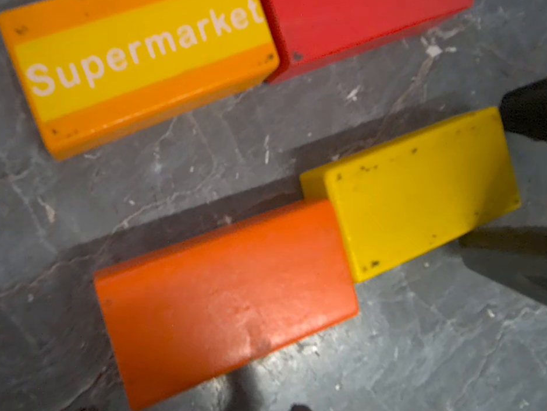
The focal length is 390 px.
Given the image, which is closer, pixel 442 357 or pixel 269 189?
pixel 269 189

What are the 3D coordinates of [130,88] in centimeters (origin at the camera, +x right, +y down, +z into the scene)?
(-3.2, -2.4, 8.1)

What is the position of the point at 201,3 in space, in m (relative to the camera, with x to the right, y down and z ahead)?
(-0.017, -0.043, 0.089)

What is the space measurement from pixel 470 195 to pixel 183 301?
8.7 centimetres

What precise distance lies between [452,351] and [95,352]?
0.363 ft

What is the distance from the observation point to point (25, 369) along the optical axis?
0.082m

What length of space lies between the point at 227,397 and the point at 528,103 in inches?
4.68

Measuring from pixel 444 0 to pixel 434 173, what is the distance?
0.144ft

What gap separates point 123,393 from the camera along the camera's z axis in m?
0.092

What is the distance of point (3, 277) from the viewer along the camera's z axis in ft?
0.262

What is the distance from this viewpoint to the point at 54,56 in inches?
2.91

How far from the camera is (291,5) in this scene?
0.099 meters

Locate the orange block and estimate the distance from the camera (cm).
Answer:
(224, 301), 8.9 cm

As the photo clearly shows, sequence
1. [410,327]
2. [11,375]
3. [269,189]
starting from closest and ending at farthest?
[11,375], [269,189], [410,327]

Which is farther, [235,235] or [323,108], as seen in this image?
[323,108]

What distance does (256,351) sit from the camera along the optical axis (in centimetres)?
9.2

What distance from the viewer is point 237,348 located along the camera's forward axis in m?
0.090

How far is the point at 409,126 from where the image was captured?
0.437ft

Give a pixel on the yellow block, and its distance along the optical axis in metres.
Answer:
(415, 189), 0.116 metres
